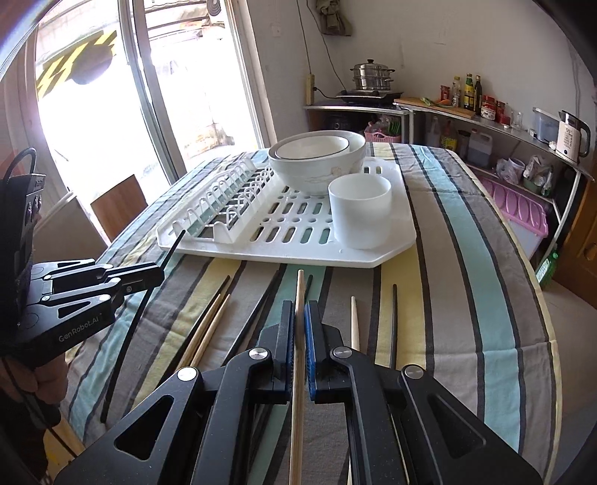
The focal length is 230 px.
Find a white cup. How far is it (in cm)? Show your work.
Location: (351, 218)
Edge pixels: (331, 211), (390, 211)
Span in the image = 390 − 331 = 59 px
Physical span ≈ 6.1 cm
Distance from the camera = focal length × physical span / span in the image = 230 × 6.1 / 59 = 23.8 cm
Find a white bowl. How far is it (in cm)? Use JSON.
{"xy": [309, 175], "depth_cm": 29.8}
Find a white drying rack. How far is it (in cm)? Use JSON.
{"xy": [243, 214], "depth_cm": 31.7}
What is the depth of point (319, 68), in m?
1.253
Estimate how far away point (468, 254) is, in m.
0.219
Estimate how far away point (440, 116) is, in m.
1.040
